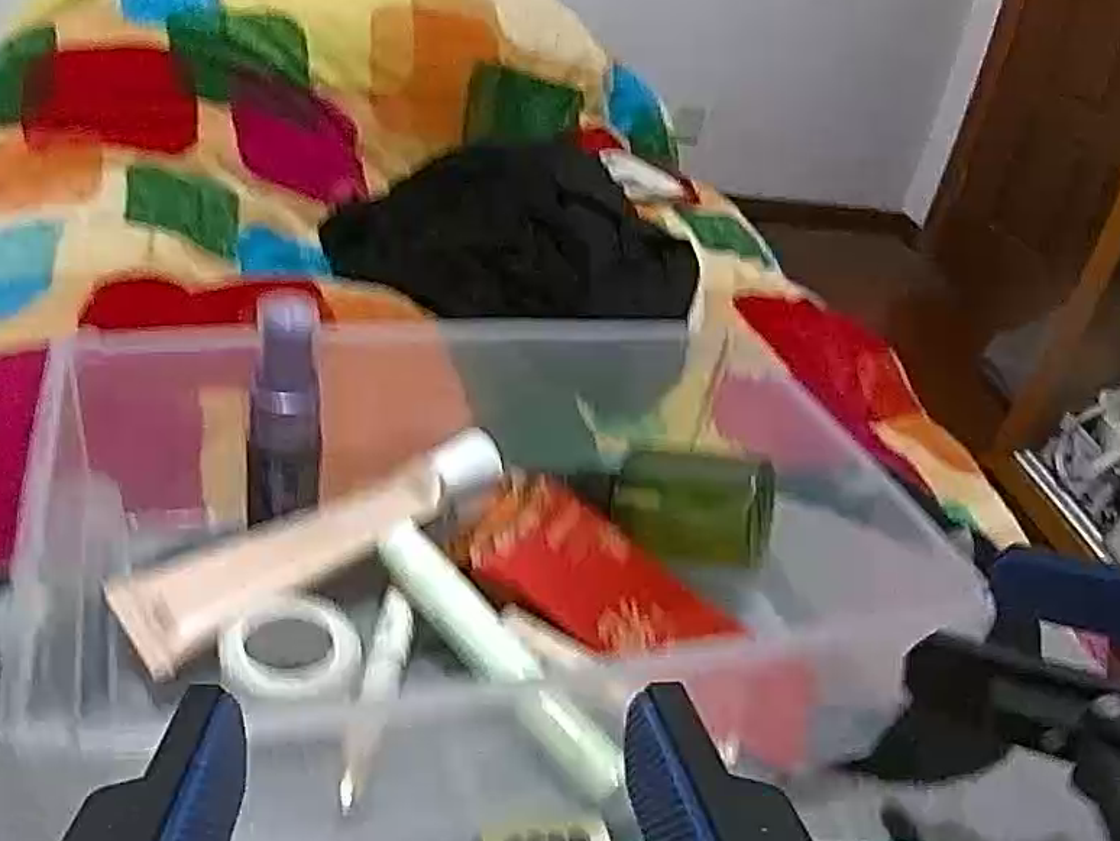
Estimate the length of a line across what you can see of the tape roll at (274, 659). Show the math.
Real size ≈ 3.9 cm
Opposite edges: (219, 648), (361, 648)
Size in the image = 361 - 219 = 142 px
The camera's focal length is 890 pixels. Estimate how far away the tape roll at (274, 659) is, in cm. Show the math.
Distance = focal length * real size / size in the image = 890 * 3.9 / 142 = 24.4 cm
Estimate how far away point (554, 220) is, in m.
0.741
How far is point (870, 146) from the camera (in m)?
2.140
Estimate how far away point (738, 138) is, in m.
2.029
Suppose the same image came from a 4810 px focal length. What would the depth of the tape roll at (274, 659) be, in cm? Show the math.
Distance = focal length * real size / size in the image = 4810 * 3.9 / 142 = 132.1 cm
